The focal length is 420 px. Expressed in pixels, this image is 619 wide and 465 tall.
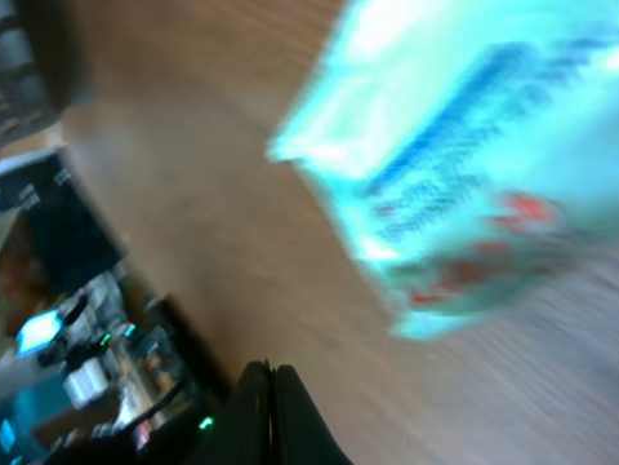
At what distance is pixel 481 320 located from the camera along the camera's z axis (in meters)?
0.130

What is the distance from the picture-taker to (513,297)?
11.7 centimetres

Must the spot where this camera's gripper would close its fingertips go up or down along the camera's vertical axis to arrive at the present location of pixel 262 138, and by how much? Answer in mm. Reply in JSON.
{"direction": "up", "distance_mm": 75}

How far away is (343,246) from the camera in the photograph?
0.167 metres

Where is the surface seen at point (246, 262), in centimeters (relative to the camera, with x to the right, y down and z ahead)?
(-3.7, 1.8, 24.5)

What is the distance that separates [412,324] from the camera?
155 millimetres

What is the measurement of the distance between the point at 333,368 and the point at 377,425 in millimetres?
33

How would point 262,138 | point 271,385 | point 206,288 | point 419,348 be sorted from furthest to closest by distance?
1. point 206,288
2. point 262,138
3. point 419,348
4. point 271,385

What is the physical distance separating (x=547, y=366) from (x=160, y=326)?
0.395 m

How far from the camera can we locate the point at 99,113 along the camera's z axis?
0.369m

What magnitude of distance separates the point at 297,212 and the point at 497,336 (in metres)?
0.091

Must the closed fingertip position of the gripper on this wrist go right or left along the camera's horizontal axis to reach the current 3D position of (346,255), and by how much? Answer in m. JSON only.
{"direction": "right", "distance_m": 0.023}

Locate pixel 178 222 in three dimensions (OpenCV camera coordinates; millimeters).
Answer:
(-101, -7, 316)

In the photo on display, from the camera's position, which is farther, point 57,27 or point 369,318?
point 57,27

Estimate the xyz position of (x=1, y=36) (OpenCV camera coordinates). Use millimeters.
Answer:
(-245, -156, 310)

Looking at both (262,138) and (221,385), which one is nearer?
(262,138)

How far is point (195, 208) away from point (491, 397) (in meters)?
0.205

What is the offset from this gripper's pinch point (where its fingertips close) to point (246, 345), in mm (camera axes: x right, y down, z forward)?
(-37, 48, 208)

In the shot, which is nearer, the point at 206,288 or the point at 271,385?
the point at 271,385

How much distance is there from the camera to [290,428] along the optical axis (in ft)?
0.207

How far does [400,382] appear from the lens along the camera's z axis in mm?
174

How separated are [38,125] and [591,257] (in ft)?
1.414

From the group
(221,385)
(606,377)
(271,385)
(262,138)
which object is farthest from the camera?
(221,385)

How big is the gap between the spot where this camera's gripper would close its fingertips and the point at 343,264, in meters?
0.083

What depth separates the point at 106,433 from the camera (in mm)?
341

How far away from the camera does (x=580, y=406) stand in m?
0.116

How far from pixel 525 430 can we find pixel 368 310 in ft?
0.210
